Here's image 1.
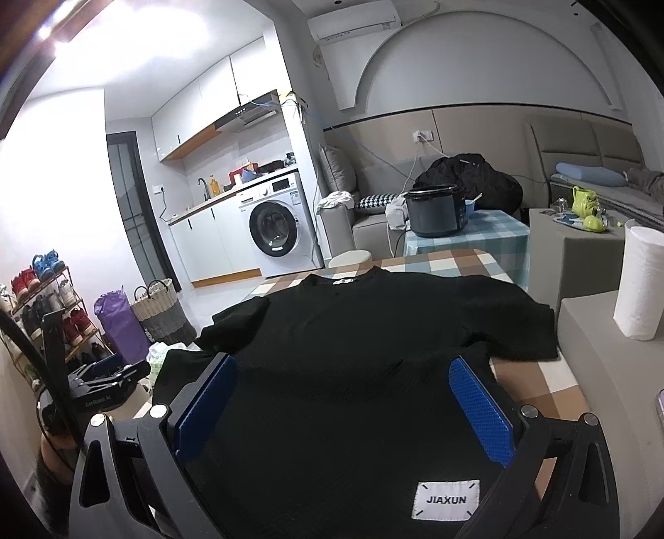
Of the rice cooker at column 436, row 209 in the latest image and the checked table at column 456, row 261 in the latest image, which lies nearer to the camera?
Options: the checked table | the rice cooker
the checked table
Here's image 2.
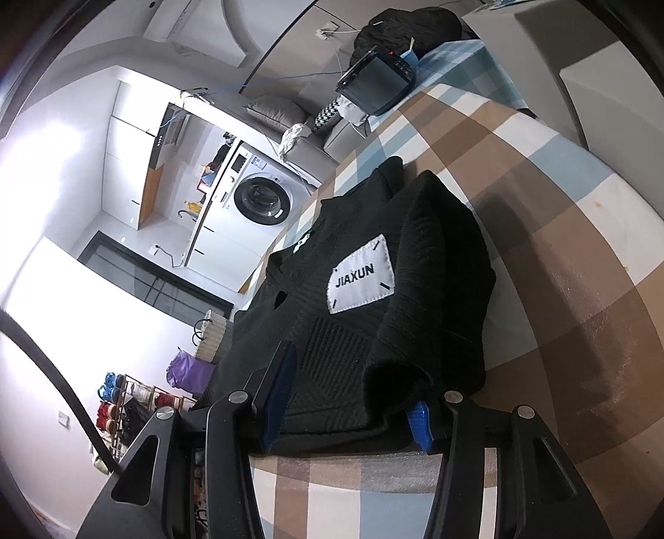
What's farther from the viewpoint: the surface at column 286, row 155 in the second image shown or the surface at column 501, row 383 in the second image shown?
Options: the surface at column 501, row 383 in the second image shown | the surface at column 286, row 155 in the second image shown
the surface at column 286, row 155 in the second image shown
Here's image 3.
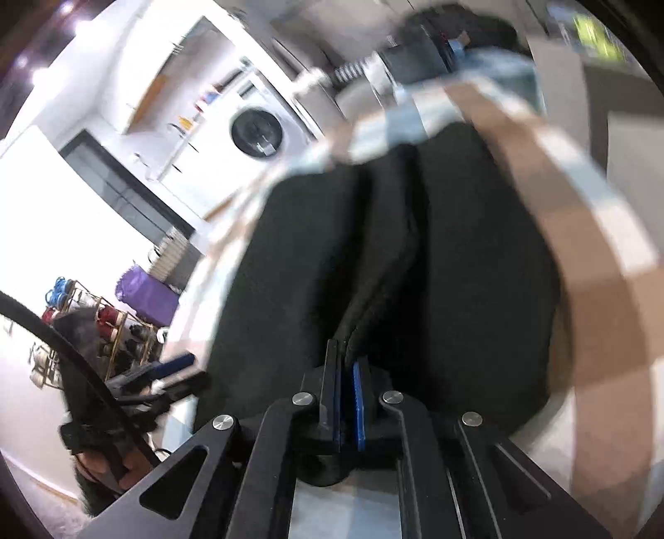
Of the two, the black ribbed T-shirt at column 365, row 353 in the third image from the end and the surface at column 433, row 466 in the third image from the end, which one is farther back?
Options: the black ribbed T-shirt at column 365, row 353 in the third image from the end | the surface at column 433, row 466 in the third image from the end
the black ribbed T-shirt at column 365, row 353 in the third image from the end
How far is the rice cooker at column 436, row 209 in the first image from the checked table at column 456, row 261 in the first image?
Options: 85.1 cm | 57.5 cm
57.5 cm
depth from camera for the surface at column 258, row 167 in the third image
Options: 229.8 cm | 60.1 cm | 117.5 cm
229.8 cm
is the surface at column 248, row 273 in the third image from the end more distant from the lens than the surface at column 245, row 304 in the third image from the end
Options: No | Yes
Yes
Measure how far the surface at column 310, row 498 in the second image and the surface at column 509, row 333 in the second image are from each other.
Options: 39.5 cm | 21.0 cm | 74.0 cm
21.0 cm
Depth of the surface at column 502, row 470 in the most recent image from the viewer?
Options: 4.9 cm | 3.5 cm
4.9 cm
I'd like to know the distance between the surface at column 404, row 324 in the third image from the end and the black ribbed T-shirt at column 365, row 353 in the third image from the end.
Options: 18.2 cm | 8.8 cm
8.8 cm
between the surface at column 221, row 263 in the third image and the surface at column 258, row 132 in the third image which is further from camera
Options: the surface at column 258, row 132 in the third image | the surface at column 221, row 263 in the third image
the surface at column 258, row 132 in the third image
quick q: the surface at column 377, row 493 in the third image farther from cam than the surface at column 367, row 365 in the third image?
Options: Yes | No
Yes
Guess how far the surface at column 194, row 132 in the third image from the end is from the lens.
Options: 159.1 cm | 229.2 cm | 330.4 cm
229.2 cm
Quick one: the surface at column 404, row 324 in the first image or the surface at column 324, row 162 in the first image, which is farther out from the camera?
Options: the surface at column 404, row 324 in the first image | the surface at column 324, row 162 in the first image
the surface at column 324, row 162 in the first image
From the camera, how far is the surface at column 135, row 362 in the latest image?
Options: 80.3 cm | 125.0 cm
125.0 cm
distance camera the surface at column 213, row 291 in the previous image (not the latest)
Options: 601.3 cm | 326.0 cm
326.0 cm
